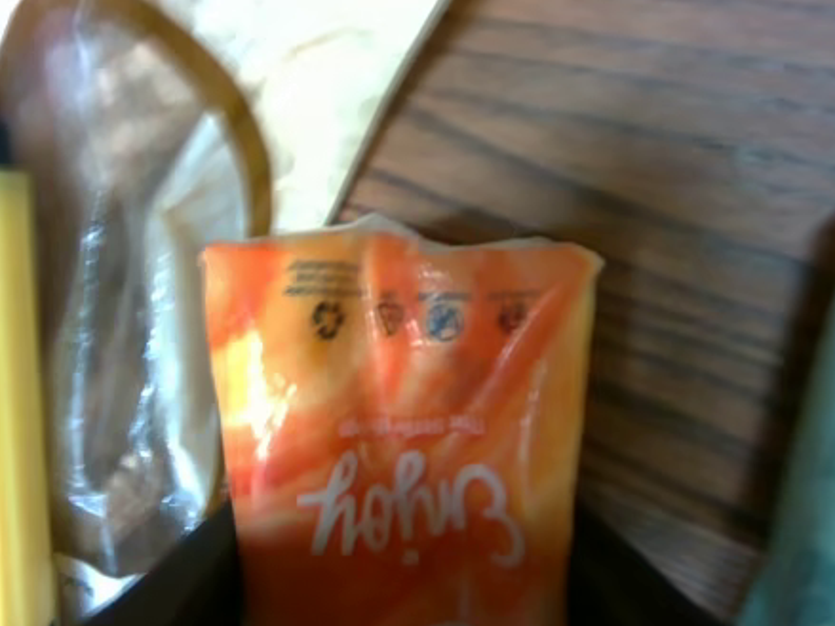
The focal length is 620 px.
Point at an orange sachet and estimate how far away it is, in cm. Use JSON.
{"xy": [400, 343], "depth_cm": 7.3}
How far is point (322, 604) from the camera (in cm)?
7.2
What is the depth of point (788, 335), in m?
0.100
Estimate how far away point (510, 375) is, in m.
0.072
